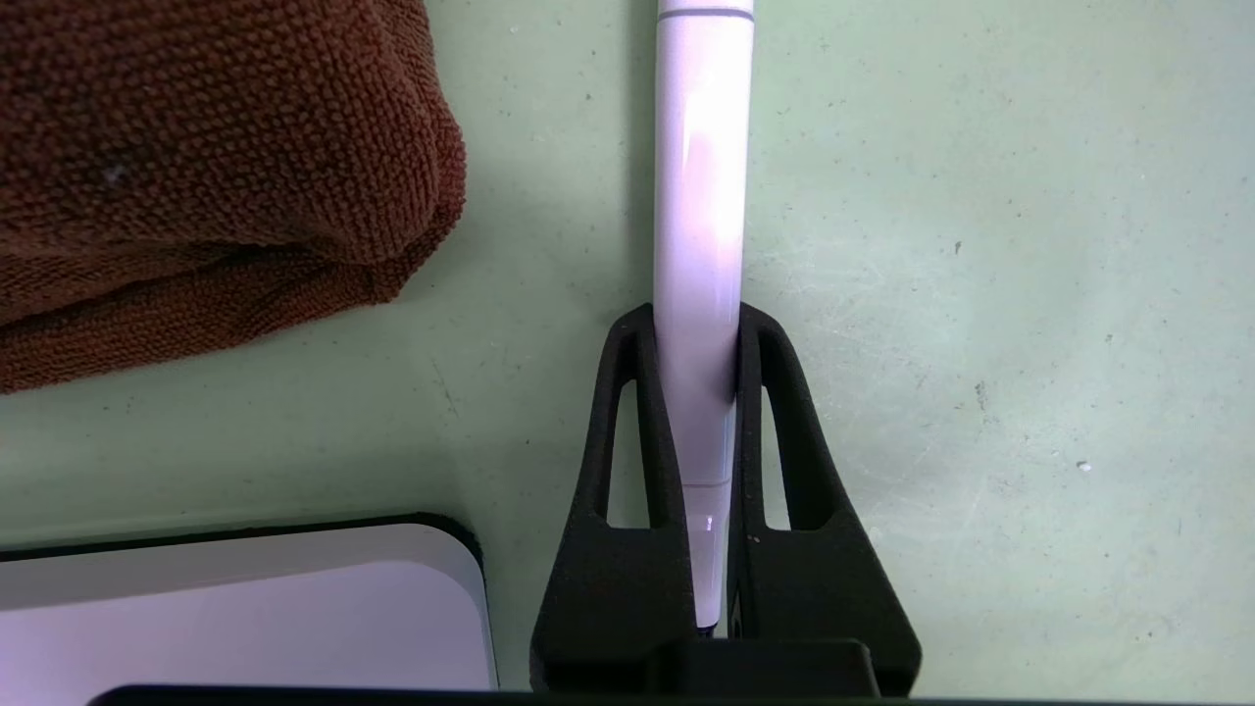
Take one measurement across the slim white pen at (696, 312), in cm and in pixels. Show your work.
Real size ≈ 1.3 cm
Opposite edges: (654, 310), (739, 314)
Apparent size = √((739 - 654)² + (314 - 310)²) = 85 px
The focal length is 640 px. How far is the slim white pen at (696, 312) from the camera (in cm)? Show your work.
Distance from the camera = focal length · real size / apparent size = 640 · 1.3 / 85 = 9.8 cm
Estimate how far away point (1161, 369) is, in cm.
12.5
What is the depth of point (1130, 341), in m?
0.12
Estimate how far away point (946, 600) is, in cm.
13.6
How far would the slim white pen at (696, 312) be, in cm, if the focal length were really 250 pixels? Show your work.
Distance from the camera = focal length · real size / apparent size = 250 · 1.3 / 85 = 3.8 cm
